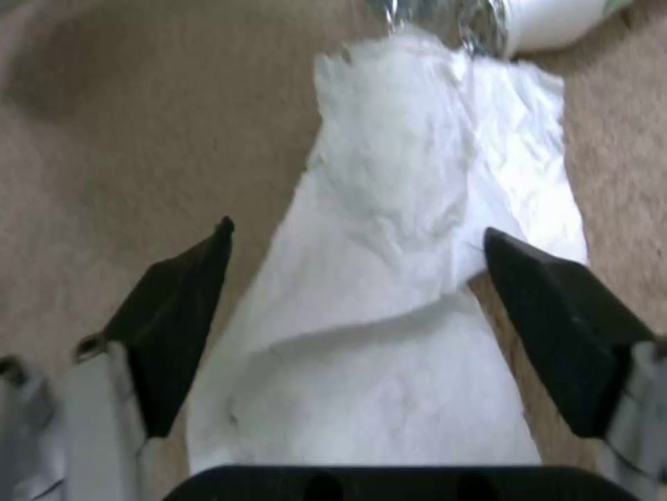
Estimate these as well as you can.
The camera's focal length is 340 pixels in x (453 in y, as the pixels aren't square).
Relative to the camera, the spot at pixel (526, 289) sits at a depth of 10 cm.
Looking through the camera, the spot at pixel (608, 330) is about 8 cm away.
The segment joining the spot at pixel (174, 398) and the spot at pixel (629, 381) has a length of 11 cm.
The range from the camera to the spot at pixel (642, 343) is 7 cm.
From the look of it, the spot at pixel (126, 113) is 21 cm from the camera.
